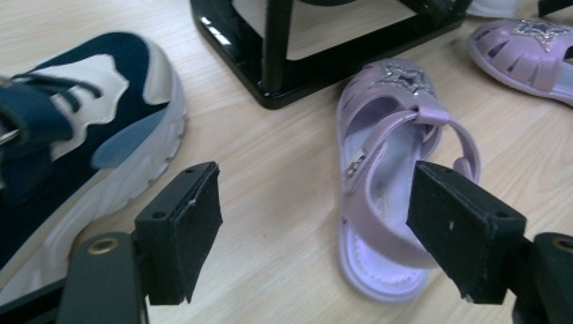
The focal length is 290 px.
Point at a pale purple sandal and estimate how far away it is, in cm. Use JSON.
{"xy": [392, 115], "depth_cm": 15.2}
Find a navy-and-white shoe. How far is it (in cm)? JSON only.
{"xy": [92, 110], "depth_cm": 14.6}
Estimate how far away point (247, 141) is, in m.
0.21
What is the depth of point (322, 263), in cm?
17.4
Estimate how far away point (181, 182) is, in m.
0.09
